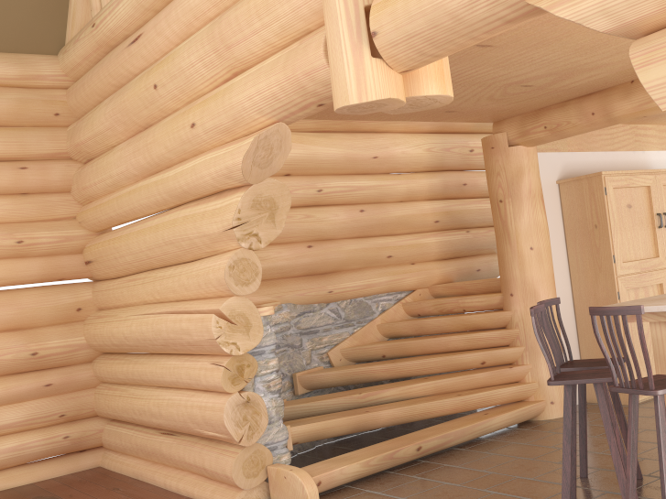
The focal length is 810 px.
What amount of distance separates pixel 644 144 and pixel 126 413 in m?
6.60

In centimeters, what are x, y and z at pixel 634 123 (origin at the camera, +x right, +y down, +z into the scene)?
(354, -149, 940)

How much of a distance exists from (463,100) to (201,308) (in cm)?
280

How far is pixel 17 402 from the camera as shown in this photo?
27.6 ft

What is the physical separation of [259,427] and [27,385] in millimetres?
3274

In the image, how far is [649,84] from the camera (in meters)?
2.94

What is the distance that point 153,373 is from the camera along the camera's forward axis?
739 cm

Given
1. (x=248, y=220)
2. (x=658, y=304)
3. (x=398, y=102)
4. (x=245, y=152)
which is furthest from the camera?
(x=248, y=220)

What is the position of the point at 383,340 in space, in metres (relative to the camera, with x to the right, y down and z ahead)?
(0.54, 0.98, 8.73)

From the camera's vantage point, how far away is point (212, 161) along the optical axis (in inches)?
240

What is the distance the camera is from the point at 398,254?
8815 mm

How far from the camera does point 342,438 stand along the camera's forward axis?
8391 mm

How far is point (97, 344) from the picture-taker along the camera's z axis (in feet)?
27.7

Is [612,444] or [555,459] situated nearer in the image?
[612,444]

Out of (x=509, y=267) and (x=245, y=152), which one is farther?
(x=509, y=267)

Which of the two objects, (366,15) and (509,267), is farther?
(509,267)

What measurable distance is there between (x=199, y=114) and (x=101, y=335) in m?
3.06

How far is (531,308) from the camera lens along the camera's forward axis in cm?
507

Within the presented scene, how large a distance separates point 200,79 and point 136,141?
127 cm

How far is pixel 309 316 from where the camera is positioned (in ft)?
27.2

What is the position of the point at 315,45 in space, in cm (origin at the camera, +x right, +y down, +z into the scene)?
(-10, -120, 484)

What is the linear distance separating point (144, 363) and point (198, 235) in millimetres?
1711

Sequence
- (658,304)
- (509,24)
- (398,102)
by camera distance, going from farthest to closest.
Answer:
1. (658,304)
2. (398,102)
3. (509,24)
